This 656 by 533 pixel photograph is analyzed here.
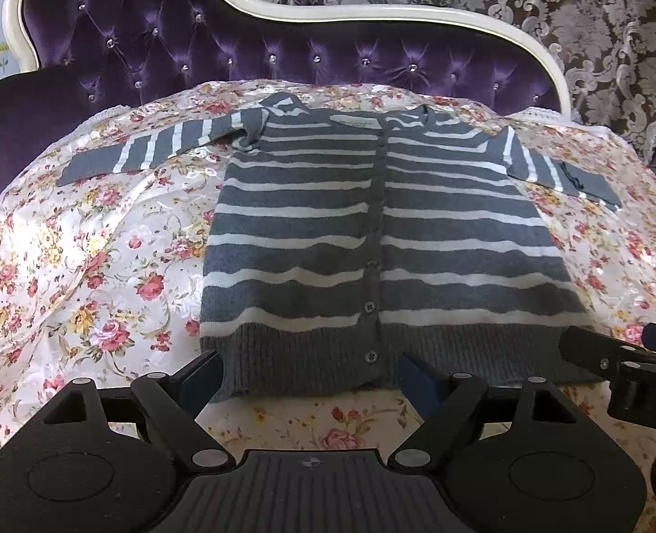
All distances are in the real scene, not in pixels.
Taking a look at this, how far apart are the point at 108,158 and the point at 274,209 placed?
10.42 inches

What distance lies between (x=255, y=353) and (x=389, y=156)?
0.891ft

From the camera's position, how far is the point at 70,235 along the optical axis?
304mm

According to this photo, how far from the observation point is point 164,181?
306 mm

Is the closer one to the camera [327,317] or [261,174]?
[327,317]

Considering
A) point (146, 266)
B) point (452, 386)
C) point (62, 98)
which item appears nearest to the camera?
point (452, 386)

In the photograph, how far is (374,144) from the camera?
38.8cm

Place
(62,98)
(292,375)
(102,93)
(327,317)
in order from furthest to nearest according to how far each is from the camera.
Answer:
(102,93)
(62,98)
(327,317)
(292,375)

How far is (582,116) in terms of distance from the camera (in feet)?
1.94

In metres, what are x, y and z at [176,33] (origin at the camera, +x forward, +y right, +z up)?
(0.522, -0.295, 0.474)

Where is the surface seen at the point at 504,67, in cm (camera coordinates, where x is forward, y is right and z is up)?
(53.3, 35.7, 39.7)

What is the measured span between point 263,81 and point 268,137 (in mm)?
251

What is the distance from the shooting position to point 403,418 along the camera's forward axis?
17.8 cm

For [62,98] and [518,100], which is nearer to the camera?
[62,98]

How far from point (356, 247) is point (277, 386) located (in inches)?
4.92

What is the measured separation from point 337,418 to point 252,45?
26.58 inches

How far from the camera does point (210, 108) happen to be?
0.45 metres

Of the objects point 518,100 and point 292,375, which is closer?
point 292,375

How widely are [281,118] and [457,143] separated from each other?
24.1 centimetres

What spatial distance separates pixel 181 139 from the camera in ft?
1.27

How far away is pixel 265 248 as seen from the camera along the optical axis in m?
0.26

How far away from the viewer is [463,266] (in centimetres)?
25.2

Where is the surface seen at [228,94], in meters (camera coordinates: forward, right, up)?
(0.499, -0.160, 0.285)
